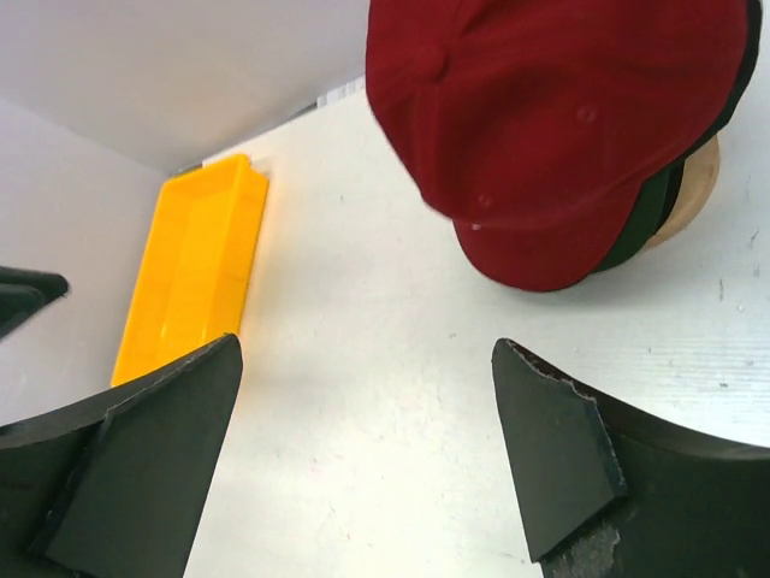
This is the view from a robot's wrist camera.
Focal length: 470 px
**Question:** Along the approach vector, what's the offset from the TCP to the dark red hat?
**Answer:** 12.1 centimeters

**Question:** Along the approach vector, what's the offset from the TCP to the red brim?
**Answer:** 16.1 centimeters

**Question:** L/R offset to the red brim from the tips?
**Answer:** 12.4 centimeters right

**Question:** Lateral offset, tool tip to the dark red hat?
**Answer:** 7.1 centimeters right

